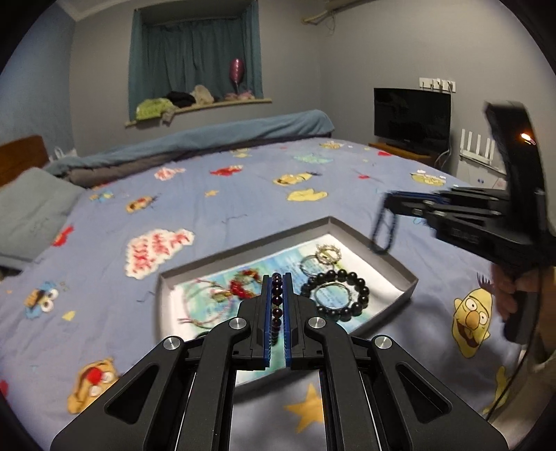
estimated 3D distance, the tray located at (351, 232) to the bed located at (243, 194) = 337 mm
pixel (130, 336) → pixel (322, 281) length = 273 mm
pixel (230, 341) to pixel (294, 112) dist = 2703 mm
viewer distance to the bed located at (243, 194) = 569 mm
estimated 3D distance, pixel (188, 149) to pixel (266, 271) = 992 mm
